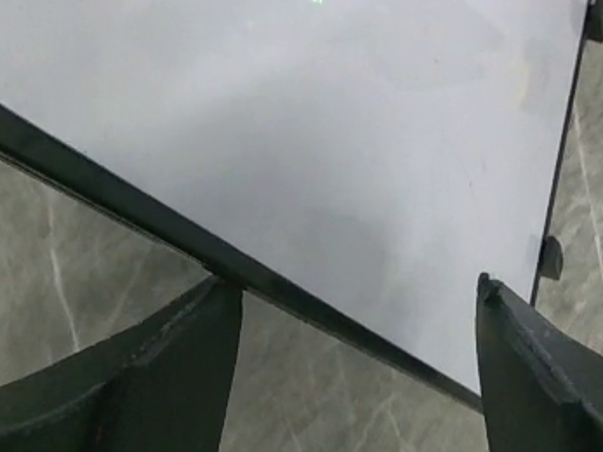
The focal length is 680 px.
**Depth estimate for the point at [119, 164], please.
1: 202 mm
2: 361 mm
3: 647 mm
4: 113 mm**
4

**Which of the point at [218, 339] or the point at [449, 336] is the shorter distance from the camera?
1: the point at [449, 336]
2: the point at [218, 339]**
2

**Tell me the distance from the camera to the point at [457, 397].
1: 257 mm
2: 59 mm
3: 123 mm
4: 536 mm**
1

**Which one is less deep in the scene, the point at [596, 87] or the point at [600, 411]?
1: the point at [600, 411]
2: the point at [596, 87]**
1

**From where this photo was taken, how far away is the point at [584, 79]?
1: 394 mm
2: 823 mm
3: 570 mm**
1

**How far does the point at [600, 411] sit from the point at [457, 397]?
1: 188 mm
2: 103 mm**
1

